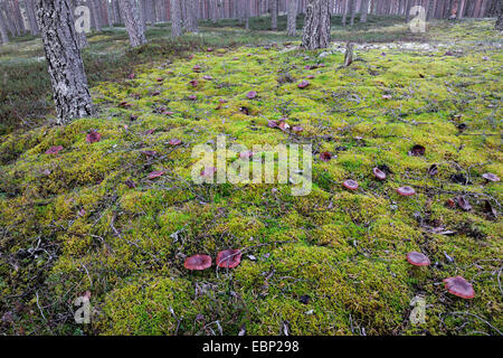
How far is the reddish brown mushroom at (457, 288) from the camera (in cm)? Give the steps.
Edges: (443, 281), (474, 291)
Real size ≈ 24.9 cm
Size in pixels = sqrt((474 - 443)^2 + (291 - 281)^2) = 33 px
Focal length ≈ 260 px
Distance from the camera = focal length * real size / size in pixels = 260 * 24.9 / 33 = 196.2 cm
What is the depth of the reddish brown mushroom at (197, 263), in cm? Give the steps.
Edges: (183, 262), (212, 261)
Real size ≈ 24.4 cm
Size in pixels = sqrt((212 - 183)^2 + (262 - 261)^2) = 29 px
Distance from the camera = focal length * real size / size in pixels = 260 * 24.4 / 29 = 218.8 cm
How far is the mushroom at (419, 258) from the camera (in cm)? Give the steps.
Edges: (406, 256), (430, 262)
Real size ≈ 21.1 cm
Size in pixels = sqrt((430 - 406)^2 + (262 - 256)^2) = 25 px
Distance from the camera = focal length * real size / size in pixels = 260 * 21.1 / 25 = 219.4 cm
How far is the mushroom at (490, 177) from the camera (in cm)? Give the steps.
Edges: (481, 175), (500, 179)
Real size ≈ 23.4 cm
Size in pixels = sqrt((500 - 481)^2 + (179 - 175)^2) = 19 px
Distance from the camera = focal length * real size / size in pixels = 260 * 23.4 / 19 = 320.2 cm
